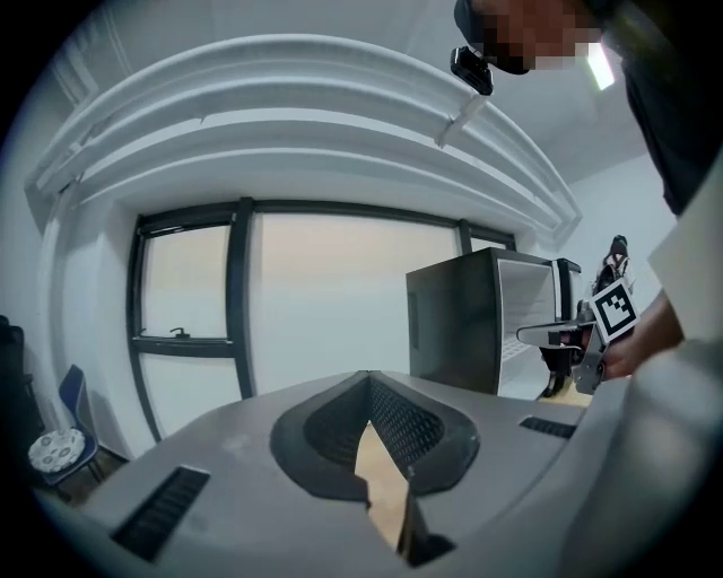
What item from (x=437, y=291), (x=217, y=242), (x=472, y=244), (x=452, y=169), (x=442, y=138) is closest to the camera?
(x=437, y=291)

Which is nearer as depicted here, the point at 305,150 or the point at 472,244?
the point at 305,150

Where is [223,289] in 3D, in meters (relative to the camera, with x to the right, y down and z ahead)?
(-0.805, 0.006, 0.814)

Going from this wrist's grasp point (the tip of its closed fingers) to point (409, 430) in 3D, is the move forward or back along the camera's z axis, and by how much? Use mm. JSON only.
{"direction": "back", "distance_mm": 41}

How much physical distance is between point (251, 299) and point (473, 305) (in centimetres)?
105.2

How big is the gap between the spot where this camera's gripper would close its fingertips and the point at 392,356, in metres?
1.070

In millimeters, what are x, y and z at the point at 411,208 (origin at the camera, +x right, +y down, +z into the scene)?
(345, -587, 1156)

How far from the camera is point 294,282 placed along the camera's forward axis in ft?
3.166

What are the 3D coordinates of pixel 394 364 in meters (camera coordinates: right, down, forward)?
(0.205, 0.510, 1.086)

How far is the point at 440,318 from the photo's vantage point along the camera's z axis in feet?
1.442

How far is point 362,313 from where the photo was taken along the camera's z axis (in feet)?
3.465

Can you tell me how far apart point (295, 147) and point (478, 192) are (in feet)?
4.345

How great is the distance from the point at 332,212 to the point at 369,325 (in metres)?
0.772

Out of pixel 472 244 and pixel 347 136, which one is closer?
pixel 347 136

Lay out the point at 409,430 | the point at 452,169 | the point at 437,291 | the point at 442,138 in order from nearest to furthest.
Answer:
the point at 409,430 < the point at 437,291 < the point at 442,138 < the point at 452,169

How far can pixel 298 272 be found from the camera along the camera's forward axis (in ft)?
3.207

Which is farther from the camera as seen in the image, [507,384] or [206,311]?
[206,311]

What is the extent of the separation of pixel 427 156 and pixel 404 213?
1.388 feet

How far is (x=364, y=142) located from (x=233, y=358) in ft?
4.623

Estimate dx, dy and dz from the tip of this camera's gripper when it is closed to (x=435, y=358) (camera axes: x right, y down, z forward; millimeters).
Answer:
(197, 149, 343)

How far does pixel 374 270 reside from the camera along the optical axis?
111.0cm

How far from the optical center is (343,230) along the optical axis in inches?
42.43

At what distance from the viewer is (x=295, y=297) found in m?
0.959

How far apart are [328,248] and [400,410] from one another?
1.040 metres

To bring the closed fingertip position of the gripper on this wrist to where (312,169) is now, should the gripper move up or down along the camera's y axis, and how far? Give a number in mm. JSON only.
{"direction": "up", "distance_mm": 641}

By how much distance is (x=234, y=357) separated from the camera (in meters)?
0.767

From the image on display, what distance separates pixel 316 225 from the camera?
103.1cm
